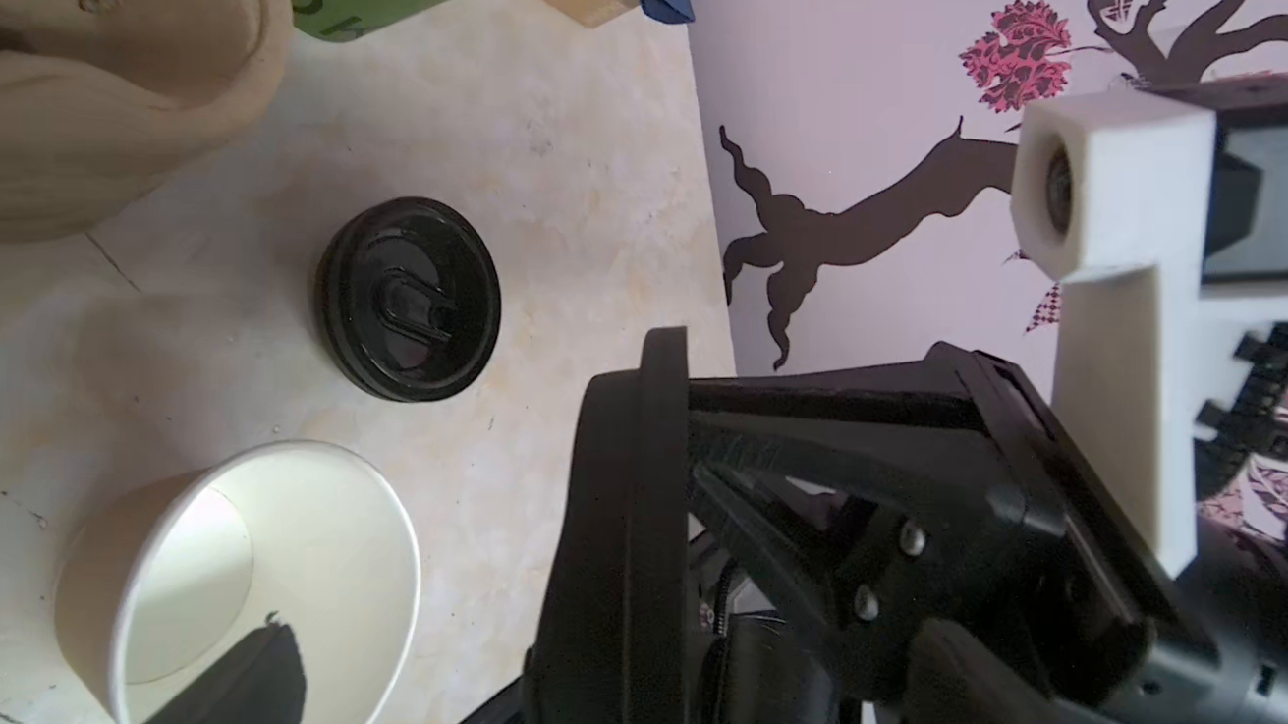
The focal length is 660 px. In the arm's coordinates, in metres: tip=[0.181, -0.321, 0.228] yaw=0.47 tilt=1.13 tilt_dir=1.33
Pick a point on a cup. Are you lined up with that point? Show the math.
Cup: at (257, 587)
Spot straight below the gripper: (68, 581)
Offset right in the picture ≈ 0.063 m
Offset up in the picture ≈ -0.007 m
Picture right, in the arm's axes = (cos(yaw), sin(yaw)) = (cos(0.47), sin(0.47)) = (0.892, 0.453)
Picture up, in the arm's axes = (-sin(yaw), cos(yaw)) = (-0.453, 0.892)
Move = offset right × picture right + offset up × picture up = 0.063 × (0.892, 0.453) + (-0.007) × (-0.453, 0.892) = (0.059, 0.022) m
Target = tip + move = (0.181, -0.321) + (0.059, 0.022) = (0.240, -0.299) m
Length of the move = √(0.059² + 0.022²) = 0.063 m
Lined up (within 0.02 m)? 0.063 ≥ 0.02, so no
